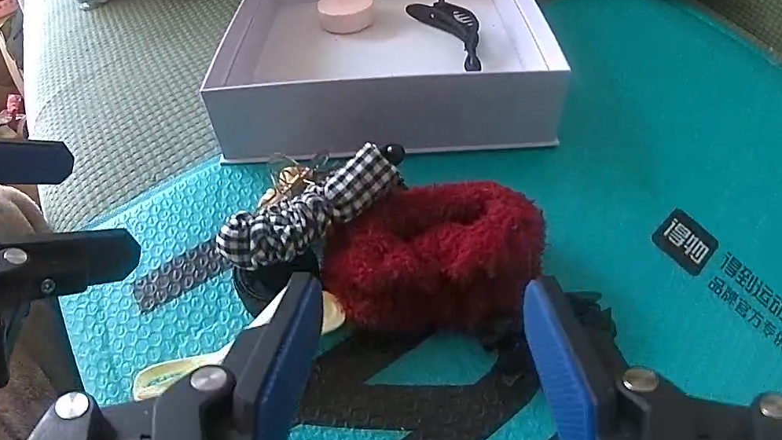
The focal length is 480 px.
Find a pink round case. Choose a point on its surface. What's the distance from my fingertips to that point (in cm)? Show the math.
Where the fingertips would meet: pixel (425, 289), depth ~ 12.9 cm
Pink round case: pixel (345, 11), depth ~ 40.3 cm
Forward = object depth - fingertip depth = 40.3 - 12.9 = 27.4 cm
Right of the fingertips ~ -6.7 cm
Down from the fingertips ~ -16.2 cm
Straight-line distance = sqrt(forward**2 + right**2 + down**2) = sqrt(27.4**2 + (-6.7)**2 + (-16.2)**2) = 32.5 cm
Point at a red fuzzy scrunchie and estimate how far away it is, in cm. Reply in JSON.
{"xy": [438, 251], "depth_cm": 22.2}
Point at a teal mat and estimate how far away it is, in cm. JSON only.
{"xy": [701, 148], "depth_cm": 32.4}
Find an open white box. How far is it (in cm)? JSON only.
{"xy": [387, 109], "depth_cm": 28.7}
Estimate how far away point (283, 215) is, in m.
0.218
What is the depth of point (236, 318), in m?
0.233
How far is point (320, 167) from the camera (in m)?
0.305
